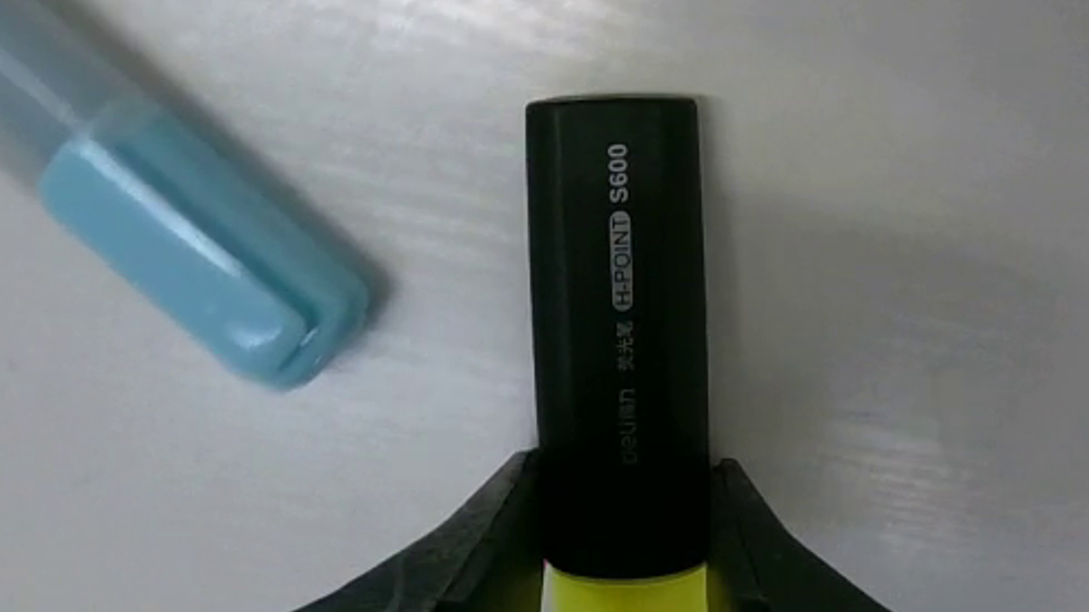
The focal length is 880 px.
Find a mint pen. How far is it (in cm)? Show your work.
Position in the image: (123, 172)
Endpoints: (58, 219), (158, 102)
Span in the image = sqrt((158 - 58)**2 + (219 - 102)**2) = 154 px
Real span ~ 2.2 cm
Depth = focal length * real span / span in the image = 880 * 2.2 / 154 = 12.6 cm
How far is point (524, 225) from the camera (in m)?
0.135
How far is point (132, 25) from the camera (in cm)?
12.7
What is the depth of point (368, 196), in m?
0.135
